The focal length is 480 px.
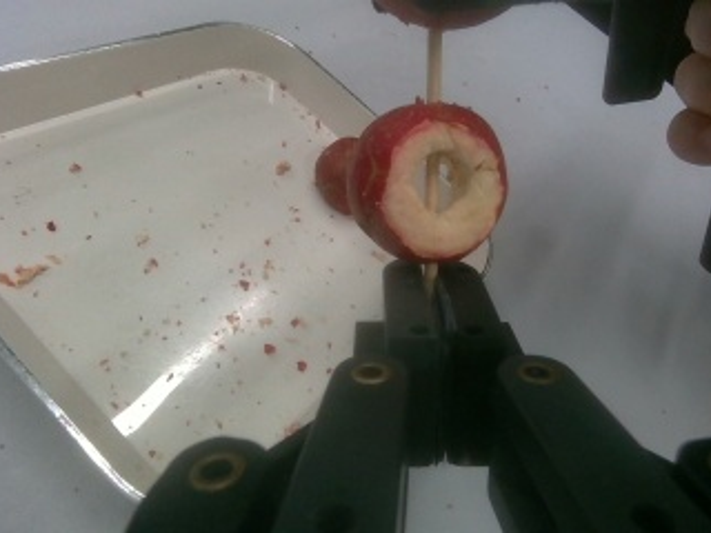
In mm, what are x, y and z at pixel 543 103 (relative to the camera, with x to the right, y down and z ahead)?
(119, -104, 299)

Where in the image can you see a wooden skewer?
(434,67)

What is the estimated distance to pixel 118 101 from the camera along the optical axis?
0.181 m

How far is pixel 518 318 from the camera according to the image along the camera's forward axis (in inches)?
7.62

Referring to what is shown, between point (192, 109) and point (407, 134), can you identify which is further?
point (192, 109)

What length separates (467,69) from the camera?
0.288m

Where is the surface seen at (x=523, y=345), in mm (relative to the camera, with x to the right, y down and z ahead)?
(66, 31, 187)

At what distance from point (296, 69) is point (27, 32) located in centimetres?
10.1

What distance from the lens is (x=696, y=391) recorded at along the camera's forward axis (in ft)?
0.676

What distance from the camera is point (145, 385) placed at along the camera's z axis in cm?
13.2

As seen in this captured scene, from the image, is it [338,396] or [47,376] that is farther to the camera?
[47,376]

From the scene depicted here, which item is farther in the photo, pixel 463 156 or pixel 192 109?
pixel 192 109

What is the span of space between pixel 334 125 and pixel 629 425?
17.3 cm

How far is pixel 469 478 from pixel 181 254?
11.6cm

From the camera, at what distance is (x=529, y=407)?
0.200ft

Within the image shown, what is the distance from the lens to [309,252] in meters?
0.172

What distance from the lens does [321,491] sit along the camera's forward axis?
0.051 m

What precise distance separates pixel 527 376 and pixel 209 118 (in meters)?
0.165
